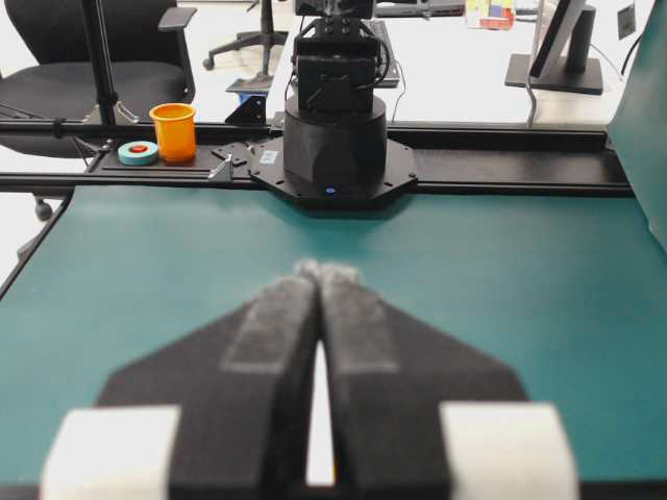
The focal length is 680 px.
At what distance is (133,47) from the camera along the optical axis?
2065 mm

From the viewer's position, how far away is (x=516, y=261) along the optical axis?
69.0cm

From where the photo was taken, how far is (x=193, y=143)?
0.90 metres

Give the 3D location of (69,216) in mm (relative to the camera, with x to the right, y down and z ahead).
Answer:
(-286, -49, 744)

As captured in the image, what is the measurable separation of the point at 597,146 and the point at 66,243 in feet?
2.32

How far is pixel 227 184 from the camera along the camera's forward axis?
813 millimetres

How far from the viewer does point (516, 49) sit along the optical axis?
4.535 ft

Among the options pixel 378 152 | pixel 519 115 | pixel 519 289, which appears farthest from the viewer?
pixel 519 115

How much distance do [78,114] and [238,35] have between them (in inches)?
78.16

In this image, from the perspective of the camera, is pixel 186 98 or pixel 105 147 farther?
pixel 186 98

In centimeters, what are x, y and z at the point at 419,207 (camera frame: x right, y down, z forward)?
(10.4, -6.1, 78.3)

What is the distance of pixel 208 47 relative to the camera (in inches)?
133.72

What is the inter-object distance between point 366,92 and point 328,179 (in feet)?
0.35

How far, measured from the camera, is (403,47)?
54.04 inches

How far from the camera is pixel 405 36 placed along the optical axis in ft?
4.72

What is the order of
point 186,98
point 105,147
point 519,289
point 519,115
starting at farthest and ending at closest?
point 186,98 > point 519,115 > point 105,147 > point 519,289

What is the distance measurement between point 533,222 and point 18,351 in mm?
538

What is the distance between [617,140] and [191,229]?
541 mm

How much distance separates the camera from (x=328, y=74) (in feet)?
2.31

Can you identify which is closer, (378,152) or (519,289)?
(519,289)

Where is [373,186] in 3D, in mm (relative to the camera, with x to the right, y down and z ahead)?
(50, -84, 772)

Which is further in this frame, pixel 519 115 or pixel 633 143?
pixel 519 115

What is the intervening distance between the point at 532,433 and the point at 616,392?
0.51 inches
